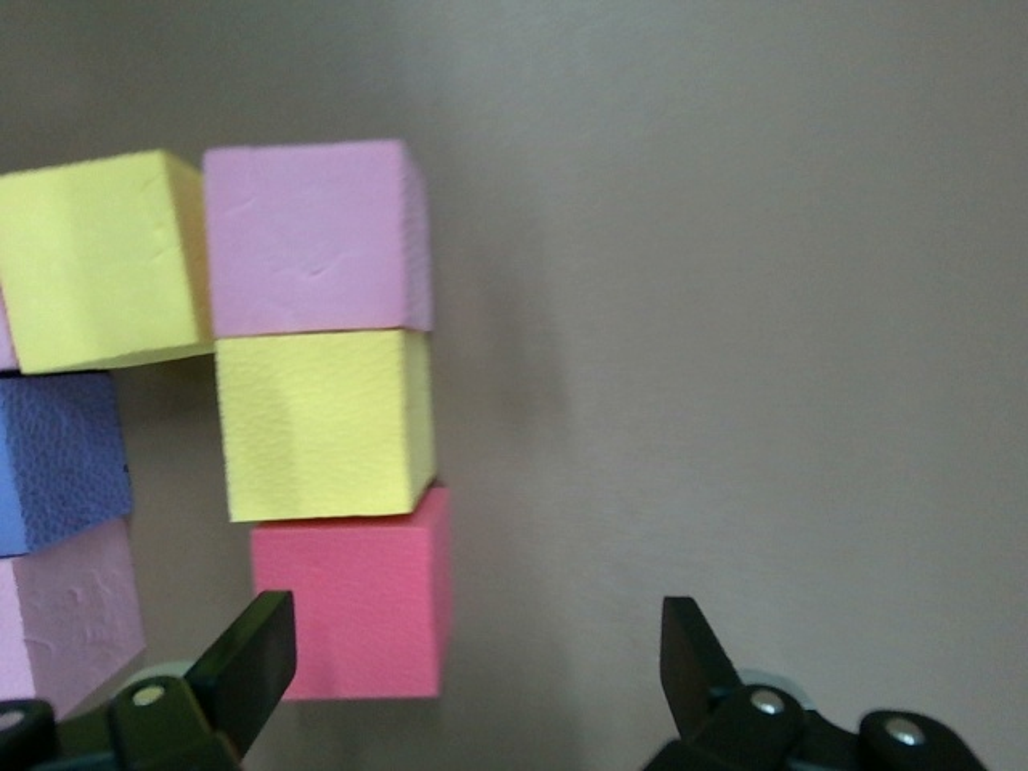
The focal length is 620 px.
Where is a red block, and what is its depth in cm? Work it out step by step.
Pixel: (354, 595)
Edges: (349, 521), (357, 699)
Apparent span = sqrt((357 - 349)^2 + (699 - 521)^2) = 178 px
Physical span: about 6.0 cm
Depth = focal length * physical span / apparent span = 620 * 6.0 / 178 = 20.9 cm
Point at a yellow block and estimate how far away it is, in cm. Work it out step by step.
Pixel: (326, 428)
Edges: (321, 333), (330, 518)
Apparent span = sqrt((330 - 321)^2 + (518 - 333)^2) = 185 px
Physical span: about 5.9 cm
Depth = focal length * physical span / apparent span = 620 * 5.9 / 185 = 19.8 cm
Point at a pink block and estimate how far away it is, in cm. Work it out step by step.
Pixel: (315, 236)
Edges: (313, 145), (322, 329)
Apparent span = sqrt((322 - 313)^2 + (329 - 145)^2) = 184 px
Physical span: about 5.8 cm
Depth = focal length * physical span / apparent span = 620 * 5.8 / 184 = 19.5 cm
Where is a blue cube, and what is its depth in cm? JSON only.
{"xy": [57, 458], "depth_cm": 21.9}
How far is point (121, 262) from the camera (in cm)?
19.7
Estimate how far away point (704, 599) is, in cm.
26.7
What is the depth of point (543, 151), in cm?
25.5
